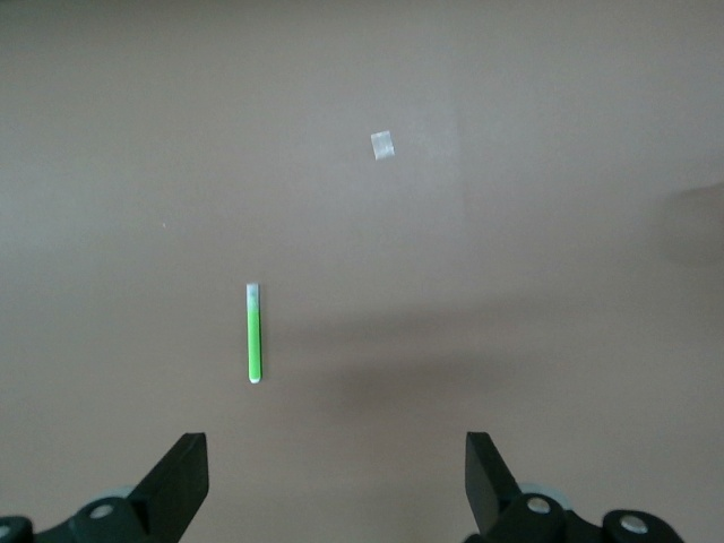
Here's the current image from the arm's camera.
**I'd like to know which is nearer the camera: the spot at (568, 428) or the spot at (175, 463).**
The spot at (175, 463).

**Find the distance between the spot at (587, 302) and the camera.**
Approximately 541 millimetres.

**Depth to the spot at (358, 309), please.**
Approximately 568 millimetres.

